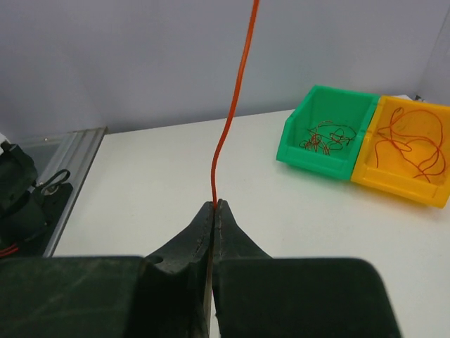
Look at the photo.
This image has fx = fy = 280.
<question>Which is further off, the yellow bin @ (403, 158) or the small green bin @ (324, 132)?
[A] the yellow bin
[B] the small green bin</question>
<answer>B</answer>
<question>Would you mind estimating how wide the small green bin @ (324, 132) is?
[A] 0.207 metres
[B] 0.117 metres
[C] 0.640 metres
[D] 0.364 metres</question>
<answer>B</answer>
